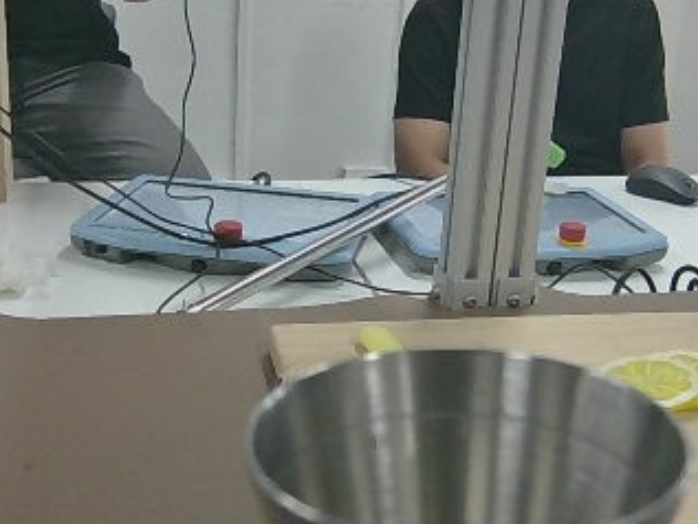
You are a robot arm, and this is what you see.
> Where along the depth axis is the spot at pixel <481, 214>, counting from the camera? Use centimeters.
67.8 centimeters.
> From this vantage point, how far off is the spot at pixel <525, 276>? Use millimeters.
702 millimeters.
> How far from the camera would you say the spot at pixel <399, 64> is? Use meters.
1.731 meters.
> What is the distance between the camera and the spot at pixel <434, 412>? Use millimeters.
141 millimeters.
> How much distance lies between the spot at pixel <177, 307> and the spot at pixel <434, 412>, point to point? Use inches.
32.7 inches.
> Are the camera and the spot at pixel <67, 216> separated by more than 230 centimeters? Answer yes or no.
No.
